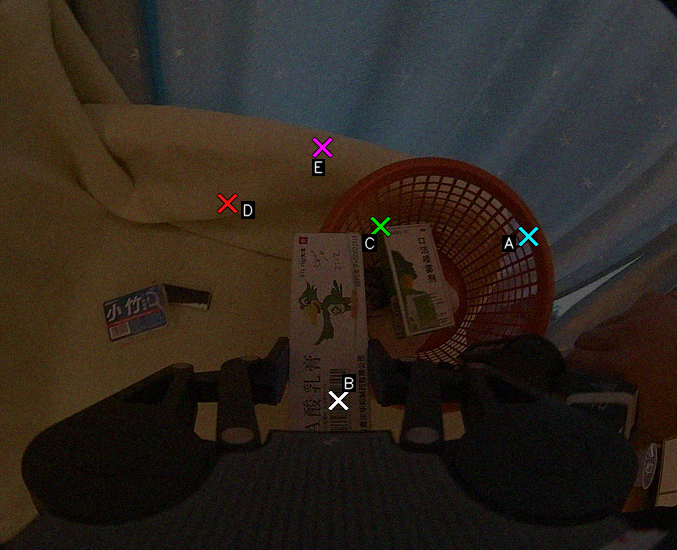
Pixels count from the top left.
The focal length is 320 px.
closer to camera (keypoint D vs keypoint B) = keypoint B
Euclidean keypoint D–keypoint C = 0.166 metres
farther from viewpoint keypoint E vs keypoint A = keypoint E
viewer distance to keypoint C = 0.343 metres
